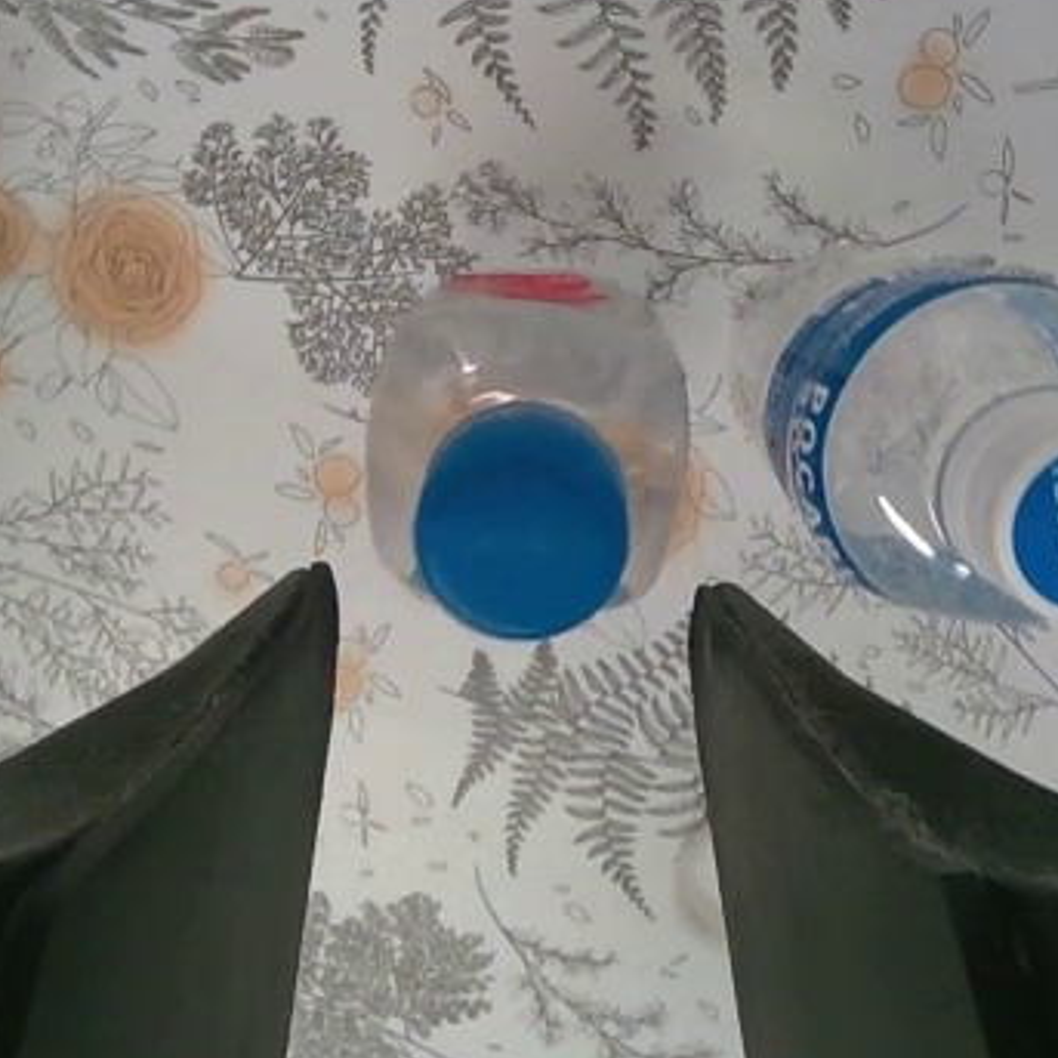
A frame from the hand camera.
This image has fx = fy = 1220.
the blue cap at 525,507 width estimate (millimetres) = 27
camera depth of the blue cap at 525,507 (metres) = 0.155
